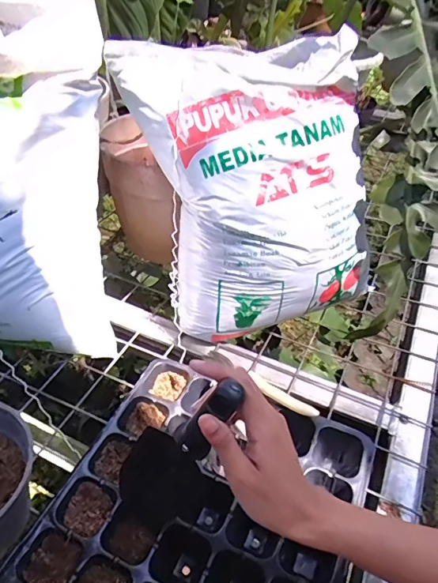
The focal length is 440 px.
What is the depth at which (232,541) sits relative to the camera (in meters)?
0.400

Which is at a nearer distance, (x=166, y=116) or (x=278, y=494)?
(x=278, y=494)

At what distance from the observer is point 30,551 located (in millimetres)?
401

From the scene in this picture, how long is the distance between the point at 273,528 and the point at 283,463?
0.047 meters

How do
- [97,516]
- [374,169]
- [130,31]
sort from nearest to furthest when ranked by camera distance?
[97,516] → [374,169] → [130,31]

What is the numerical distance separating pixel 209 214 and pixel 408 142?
0.274m

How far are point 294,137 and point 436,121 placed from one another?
0.544ft

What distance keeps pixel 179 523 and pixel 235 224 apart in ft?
1.004

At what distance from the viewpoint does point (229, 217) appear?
19.08 inches

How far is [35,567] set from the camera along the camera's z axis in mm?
396

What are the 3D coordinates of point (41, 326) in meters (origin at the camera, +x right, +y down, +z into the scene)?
(-0.208, 0.041, 0.515)

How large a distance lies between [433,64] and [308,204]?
212 millimetres

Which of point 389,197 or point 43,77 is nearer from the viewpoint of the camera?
point 43,77

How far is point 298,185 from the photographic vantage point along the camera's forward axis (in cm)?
49.2

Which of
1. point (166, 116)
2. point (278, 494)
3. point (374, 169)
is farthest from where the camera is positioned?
point (374, 169)

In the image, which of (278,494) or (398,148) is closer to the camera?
(278,494)

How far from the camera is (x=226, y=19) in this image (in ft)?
3.087

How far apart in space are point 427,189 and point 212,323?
325 mm

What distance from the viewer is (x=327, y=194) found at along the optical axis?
0.510 meters

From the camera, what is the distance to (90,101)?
1.573 ft

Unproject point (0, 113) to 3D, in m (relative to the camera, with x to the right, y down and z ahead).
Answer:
(-0.219, -0.178, 0.440)

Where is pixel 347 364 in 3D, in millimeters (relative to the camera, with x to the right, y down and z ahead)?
(489, 278, 1673)

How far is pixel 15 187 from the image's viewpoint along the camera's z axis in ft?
1.529
